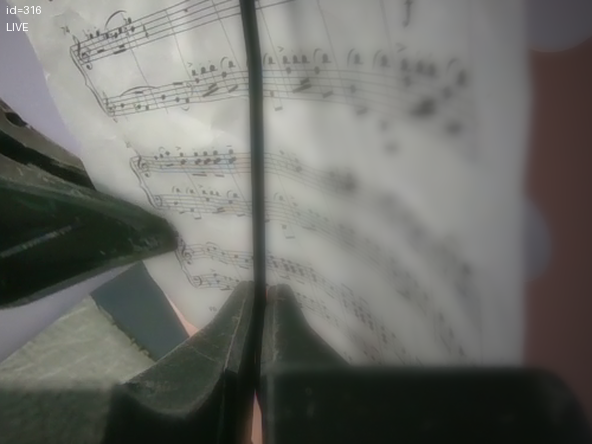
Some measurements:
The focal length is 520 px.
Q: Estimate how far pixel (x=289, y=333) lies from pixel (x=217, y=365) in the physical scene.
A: 0.8 in
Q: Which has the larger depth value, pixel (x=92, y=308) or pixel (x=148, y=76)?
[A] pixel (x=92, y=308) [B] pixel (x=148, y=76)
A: [A]
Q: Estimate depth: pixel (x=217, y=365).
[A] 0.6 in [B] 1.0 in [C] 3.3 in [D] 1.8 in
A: [C]
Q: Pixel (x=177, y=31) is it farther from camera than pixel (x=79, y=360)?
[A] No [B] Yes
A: [A]
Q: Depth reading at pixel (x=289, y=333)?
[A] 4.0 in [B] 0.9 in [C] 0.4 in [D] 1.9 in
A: [A]
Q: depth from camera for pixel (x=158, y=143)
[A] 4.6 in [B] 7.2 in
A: [B]
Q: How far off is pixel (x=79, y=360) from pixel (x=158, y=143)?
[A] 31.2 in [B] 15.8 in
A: [A]
